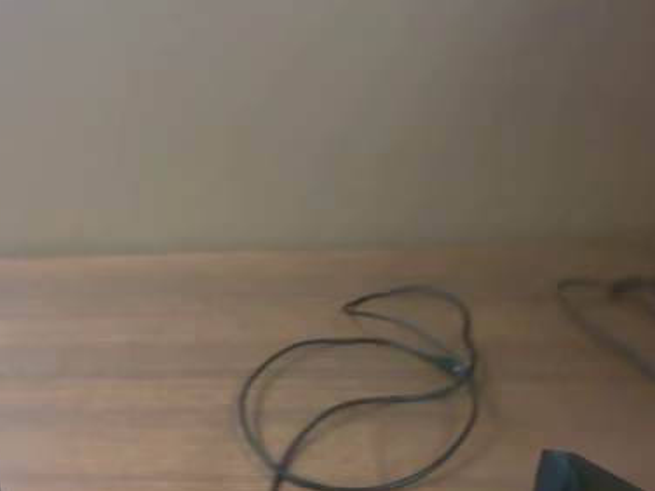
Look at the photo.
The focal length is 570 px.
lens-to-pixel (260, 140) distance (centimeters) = 60
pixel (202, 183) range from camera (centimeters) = 61
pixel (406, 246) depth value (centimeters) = 65
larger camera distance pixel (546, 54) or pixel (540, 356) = pixel (546, 54)
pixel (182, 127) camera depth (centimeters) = 58
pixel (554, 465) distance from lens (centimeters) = 9
